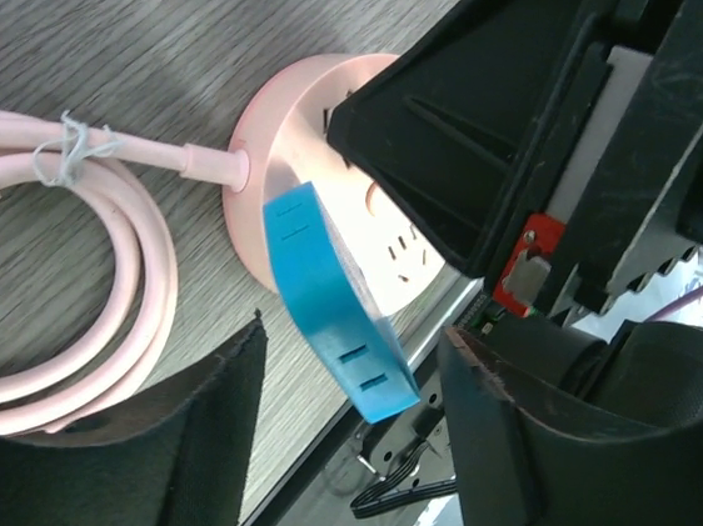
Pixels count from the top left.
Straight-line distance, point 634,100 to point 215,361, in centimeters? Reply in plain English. It's about 9.2 cm.
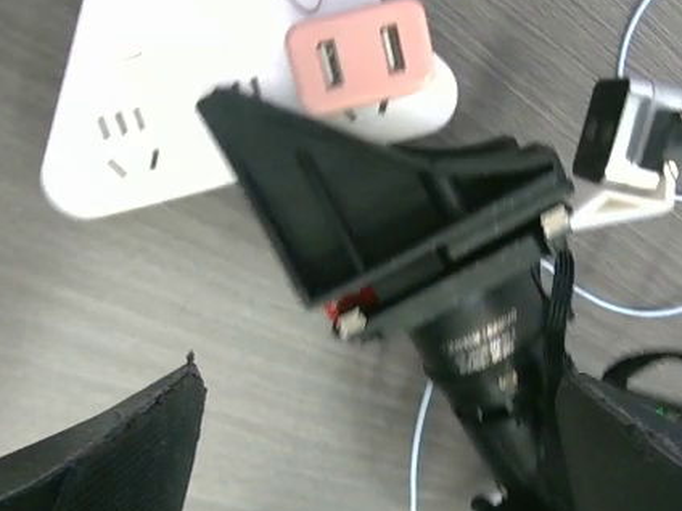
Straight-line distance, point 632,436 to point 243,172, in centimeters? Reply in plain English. It's about 15.9 cm.
